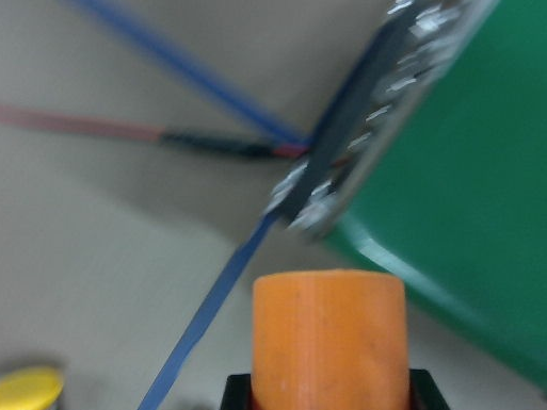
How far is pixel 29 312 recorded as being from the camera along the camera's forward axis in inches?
10.65

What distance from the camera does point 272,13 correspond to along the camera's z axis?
0.268 metres

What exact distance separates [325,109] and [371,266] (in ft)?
0.338

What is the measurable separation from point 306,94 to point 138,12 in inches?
3.82

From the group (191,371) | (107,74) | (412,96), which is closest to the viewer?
(412,96)

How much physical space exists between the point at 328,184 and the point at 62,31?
16.1 centimetres

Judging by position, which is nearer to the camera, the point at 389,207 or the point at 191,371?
the point at 389,207

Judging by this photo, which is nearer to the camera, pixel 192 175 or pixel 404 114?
pixel 404 114

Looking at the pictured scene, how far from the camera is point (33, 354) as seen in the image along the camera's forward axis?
27.3 cm

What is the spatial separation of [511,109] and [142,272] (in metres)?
0.201

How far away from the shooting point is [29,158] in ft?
0.861

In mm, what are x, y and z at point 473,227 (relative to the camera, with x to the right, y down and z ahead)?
(88, 10, 214)

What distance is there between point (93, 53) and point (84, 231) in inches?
3.67

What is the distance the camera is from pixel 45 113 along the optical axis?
26.1 centimetres

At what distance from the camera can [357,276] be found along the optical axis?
134 mm

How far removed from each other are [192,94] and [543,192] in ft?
0.586

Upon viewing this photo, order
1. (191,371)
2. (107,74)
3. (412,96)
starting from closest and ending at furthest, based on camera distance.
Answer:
(412,96) → (107,74) → (191,371)

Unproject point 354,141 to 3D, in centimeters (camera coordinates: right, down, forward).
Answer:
(3.5, -2.8, 21.6)

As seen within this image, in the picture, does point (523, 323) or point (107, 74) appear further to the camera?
point (107, 74)

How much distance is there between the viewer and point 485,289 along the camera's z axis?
21.7cm

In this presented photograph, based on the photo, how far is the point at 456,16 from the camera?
227 mm

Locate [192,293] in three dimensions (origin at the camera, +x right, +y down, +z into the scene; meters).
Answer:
(-0.046, 0.050, 0.279)

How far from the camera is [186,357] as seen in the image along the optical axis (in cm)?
28.2
